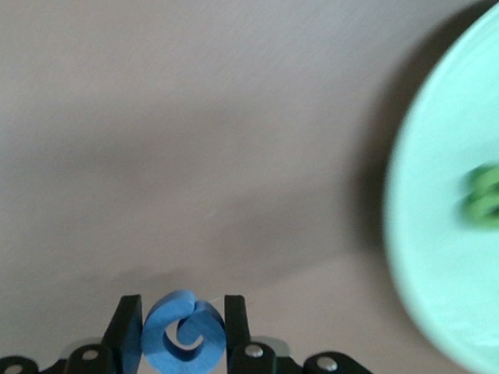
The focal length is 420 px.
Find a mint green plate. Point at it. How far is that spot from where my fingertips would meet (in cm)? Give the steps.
Where the fingertips would meet: at (181, 317), depth ≈ 16.4 cm
Mint green plate: at (474, 282), depth ≈ 20.7 cm
Forward = object depth - fingertip depth = 20.7 - 16.4 = 4.3 cm
Right of the fingertips ≈ 14.3 cm
Down from the fingertips ≈ -0.1 cm
Straight-line distance = √(forward² + right² + down²) = √(4.3² + 14.3² + (-0.1)²) = 14.9 cm
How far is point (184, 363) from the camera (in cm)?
14.8
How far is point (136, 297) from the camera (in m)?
0.155
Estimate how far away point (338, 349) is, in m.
0.217
